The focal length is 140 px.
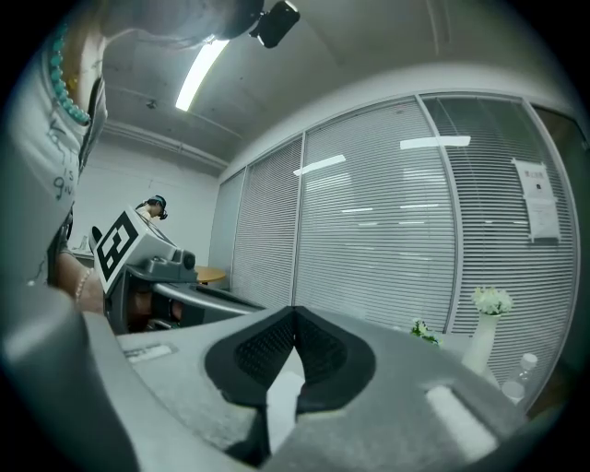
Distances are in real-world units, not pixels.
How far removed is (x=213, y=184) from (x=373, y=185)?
3112mm

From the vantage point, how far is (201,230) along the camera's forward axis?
8.189 ft

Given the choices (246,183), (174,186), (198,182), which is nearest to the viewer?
(246,183)

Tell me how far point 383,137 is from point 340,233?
0.813 metres

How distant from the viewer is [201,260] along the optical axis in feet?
8.043

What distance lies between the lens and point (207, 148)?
2.505 m

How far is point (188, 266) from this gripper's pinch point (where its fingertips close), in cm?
11.7

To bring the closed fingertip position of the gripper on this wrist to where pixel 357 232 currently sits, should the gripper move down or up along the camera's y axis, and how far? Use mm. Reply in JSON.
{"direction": "up", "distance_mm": 77}

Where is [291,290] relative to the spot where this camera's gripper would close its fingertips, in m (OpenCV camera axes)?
(-0.029, 0.409, 1.022)

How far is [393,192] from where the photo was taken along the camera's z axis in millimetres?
761

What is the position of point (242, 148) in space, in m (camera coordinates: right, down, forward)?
(-0.986, -1.625, 2.235)

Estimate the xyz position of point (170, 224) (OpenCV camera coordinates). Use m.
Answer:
(-2.400, -0.226, 2.106)

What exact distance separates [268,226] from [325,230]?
66.2 centimetres

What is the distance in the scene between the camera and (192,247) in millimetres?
2355

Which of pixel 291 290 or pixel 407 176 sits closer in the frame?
pixel 407 176

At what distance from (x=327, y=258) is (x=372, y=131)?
1078mm

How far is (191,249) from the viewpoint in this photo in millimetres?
2338

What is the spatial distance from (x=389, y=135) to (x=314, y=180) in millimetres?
700

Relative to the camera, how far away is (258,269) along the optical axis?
1.459m

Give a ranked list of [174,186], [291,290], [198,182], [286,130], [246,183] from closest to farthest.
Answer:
[291,290] → [286,130] → [246,183] → [174,186] → [198,182]

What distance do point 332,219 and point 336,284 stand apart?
0.469 metres

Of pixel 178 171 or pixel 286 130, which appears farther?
pixel 178 171

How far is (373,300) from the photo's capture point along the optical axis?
29.56 inches

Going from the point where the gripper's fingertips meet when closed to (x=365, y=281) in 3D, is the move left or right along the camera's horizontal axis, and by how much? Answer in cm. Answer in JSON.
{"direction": "right", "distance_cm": 44.7}

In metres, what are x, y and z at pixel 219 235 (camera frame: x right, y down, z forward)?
(-1.345, -0.014, 2.270)

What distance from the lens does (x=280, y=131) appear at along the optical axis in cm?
158.7

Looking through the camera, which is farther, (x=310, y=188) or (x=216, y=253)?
(x=216, y=253)
